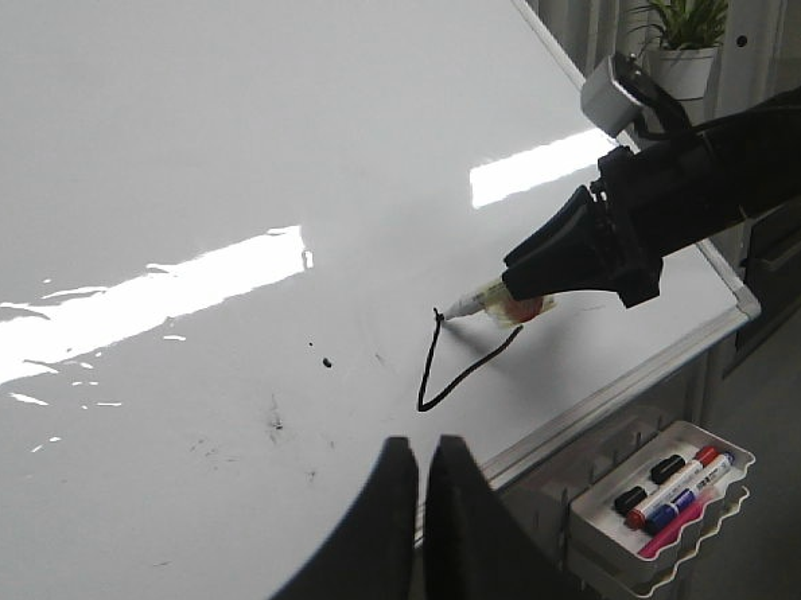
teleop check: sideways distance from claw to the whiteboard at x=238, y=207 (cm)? Roughly 11.8 cm to the left for the whiteboard at x=238, y=207.
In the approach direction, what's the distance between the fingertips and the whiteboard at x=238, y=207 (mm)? I'd say 340 mm.
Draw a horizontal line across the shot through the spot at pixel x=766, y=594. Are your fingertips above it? Yes.
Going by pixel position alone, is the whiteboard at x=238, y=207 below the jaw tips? No.
